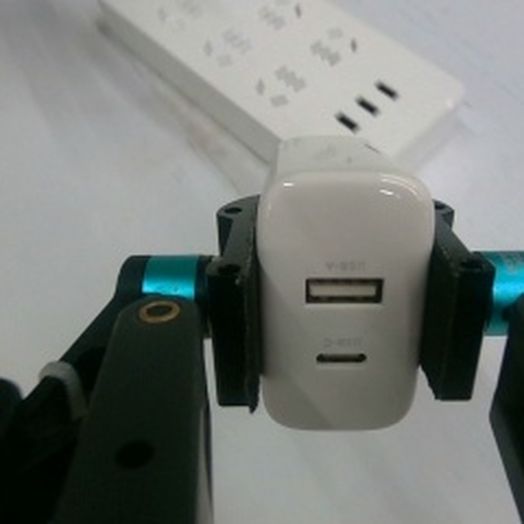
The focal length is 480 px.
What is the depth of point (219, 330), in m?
0.09
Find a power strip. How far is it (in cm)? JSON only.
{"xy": [293, 73], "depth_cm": 24.0}
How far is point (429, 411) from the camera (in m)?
0.19
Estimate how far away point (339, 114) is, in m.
0.23
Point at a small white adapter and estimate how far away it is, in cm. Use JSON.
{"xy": [346, 210], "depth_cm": 8.9}
